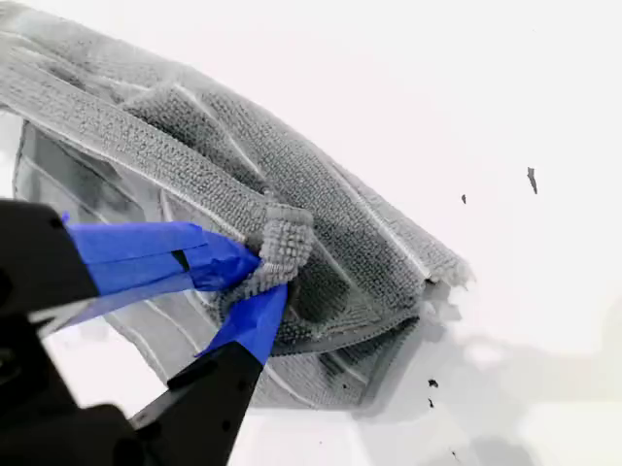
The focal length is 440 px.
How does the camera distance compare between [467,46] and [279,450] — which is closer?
[467,46]

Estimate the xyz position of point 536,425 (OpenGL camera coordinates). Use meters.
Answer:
(0.078, -0.068, -0.155)

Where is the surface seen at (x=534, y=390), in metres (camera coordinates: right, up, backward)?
(0.077, -0.055, -0.155)

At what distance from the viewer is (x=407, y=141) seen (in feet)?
0.52

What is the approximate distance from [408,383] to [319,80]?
0.13 meters

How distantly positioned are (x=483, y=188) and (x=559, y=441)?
0.09 m

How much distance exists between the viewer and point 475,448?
0.550ft

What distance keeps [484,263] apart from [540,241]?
0.02 m

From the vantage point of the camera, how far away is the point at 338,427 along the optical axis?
7.83 inches

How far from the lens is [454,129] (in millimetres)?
151

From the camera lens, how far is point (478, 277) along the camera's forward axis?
0.15 meters

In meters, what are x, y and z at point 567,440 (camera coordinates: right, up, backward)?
(0.086, -0.071, -0.151)

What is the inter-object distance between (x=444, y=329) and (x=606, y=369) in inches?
2.04

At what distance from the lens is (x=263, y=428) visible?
223mm

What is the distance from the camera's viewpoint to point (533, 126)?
0.14 meters

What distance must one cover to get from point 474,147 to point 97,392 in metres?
0.28

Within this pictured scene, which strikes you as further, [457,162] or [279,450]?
[279,450]

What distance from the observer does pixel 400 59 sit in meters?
0.16

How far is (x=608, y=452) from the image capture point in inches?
5.67

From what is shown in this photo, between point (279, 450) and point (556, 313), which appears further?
point (279, 450)
